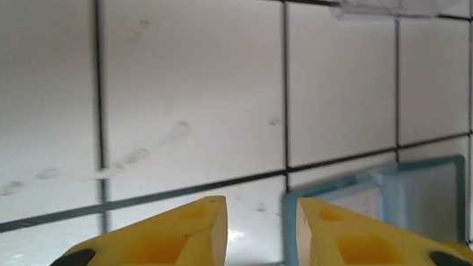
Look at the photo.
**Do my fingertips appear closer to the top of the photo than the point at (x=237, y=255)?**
Yes

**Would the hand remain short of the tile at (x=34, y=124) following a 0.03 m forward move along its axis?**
Yes

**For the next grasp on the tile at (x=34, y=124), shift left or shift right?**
Left

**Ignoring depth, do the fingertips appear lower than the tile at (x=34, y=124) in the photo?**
Yes

